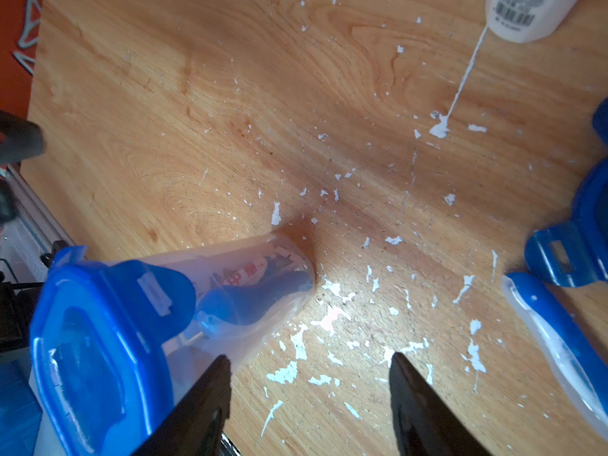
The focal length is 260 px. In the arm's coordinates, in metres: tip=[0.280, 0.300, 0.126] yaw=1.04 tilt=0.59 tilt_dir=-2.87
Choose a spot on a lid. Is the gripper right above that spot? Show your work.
Lid: at (107, 315)
Going straight down, the gripper lands at: (375, 284)
Gap right in the picture ≈ -0.060 m
Gap up in the picture ≈ 0.021 m, after correcting for the viewing angle (in raw pixels, the point is below the landing spot)
Picture right, in the arm's axes = (cos(yaw), sin(yaw)) = (cos(1.04), sin(1.04)) = (0.506, 0.862)
Picture up, in the arm's axes = (-sin(yaw), cos(yaw)) = (-0.862, 0.506)
Move = gap right * picture right + gap up * picture up = -0.060 * (0.506, 0.862) + 0.021 * (-0.862, 0.506) = (-0.048, -0.041) m
Target = tip + move = (0.280, 0.300) + (-0.048, -0.041) = (0.232, 0.259) m
Distance to move = sqrt((-0.048)^2 + (-0.041)^2) = 0.063 m
Lined up (within 0.02 m)? 0.063 >= 0.02, so no
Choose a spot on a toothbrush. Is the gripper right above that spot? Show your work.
Toothbrush: at (522, 287)
Going straight down, the gripper lands at: (375, 284)
Gap right in the picture ≈ 0.085 m
Gap up in the picture ≈ 0.013 m
Picture right, in the arm's axes = (cos(yaw), sin(yaw)) = (cos(1.04), sin(1.04)) = (0.506, 0.862)
Picture up, in the arm's axes = (-sin(yaw), cos(yaw)) = (-0.862, 0.506)
Move = gap right * picture right + gap up * picture up = 0.085 * (0.506, 0.862) + 0.013 * (-0.862, 0.506) = (0.032, 0.080) m
Target = tip + move = (0.280, 0.300) + (0.032, 0.080) = (0.312, 0.380) m
Distance to move = sqrt(0.032^2 + 0.080^2) = 0.086 m
Lined up (within 0.02 m)? 0.086 >= 0.02, so no
